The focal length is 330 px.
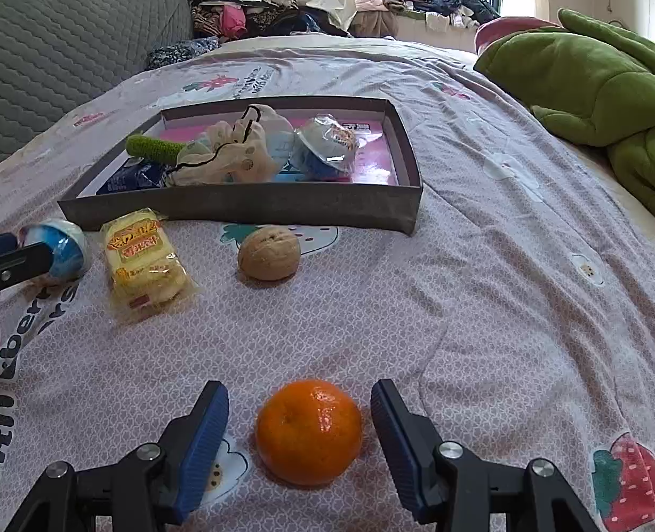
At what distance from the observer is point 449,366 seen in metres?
0.141

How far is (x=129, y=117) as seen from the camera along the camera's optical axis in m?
0.449

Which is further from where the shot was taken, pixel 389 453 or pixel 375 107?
pixel 375 107

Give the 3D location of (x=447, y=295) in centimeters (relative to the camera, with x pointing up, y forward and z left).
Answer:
(-1.6, 17.6, -6.8)

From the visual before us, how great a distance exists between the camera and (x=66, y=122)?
0.516 m

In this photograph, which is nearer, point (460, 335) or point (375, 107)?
point (460, 335)

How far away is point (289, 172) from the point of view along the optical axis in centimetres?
23.7

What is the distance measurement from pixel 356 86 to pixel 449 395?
1.709 ft

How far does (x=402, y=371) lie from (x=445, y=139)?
0.307 meters

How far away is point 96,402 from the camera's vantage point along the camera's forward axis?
11.6 centimetres

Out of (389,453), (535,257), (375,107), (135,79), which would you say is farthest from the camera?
(135,79)

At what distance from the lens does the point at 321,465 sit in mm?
93

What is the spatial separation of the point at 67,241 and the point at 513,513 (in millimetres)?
258

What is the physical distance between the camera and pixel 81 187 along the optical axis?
0.246m

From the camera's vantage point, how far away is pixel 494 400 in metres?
0.127

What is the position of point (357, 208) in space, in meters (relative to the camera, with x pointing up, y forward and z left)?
(0.038, 0.214, -0.020)

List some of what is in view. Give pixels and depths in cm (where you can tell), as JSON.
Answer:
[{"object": "pink patterned cover", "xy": [492, 302], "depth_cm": 17.2}, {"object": "mandarin orange", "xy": [309, 430], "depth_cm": 9.6}, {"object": "green blanket", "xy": [625, 89]}]

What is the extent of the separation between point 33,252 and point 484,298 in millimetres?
262
